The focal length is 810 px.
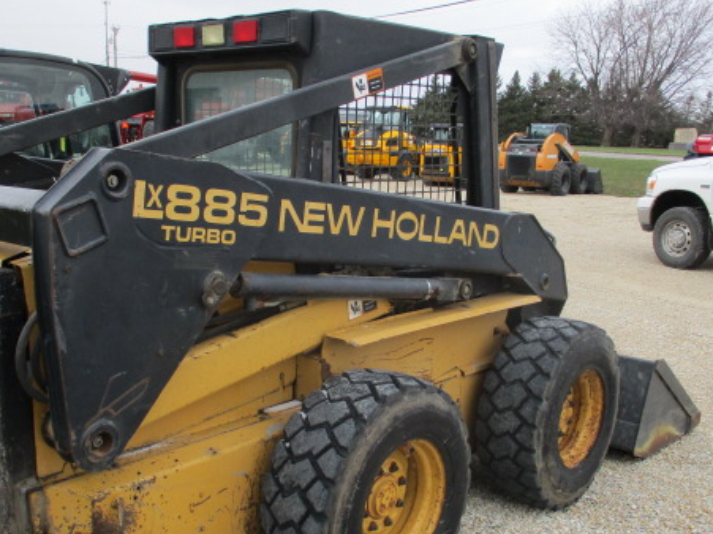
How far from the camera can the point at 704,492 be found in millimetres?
3844

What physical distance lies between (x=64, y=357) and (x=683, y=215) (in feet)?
30.4

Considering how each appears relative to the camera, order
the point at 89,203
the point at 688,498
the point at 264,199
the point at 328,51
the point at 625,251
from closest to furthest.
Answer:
the point at 89,203 → the point at 264,199 → the point at 328,51 → the point at 688,498 → the point at 625,251

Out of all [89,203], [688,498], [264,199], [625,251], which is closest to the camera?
[89,203]

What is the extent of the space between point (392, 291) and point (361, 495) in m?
0.79

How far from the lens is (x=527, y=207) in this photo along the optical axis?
54.7ft

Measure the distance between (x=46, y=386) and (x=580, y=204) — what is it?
1667 cm

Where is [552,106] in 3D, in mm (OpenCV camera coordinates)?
(13196, -10787, 55228)

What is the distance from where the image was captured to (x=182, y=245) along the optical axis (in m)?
2.21

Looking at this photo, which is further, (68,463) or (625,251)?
(625,251)

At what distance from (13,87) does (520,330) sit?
4656mm

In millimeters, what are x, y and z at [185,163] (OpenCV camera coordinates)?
(-465, -281, 2199)

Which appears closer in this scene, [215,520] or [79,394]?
[79,394]

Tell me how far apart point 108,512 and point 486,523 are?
1730 mm

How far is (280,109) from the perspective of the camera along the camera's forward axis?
2.67m

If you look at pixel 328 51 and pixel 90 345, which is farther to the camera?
pixel 328 51

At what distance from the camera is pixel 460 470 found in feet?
9.51

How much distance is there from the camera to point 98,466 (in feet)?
7.01

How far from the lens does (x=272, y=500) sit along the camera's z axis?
253cm

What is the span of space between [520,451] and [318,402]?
1.14 meters

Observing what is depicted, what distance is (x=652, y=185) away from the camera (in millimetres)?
10335

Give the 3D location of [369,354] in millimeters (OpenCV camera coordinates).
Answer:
(48, 332, 3038)

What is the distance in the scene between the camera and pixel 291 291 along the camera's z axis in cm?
262
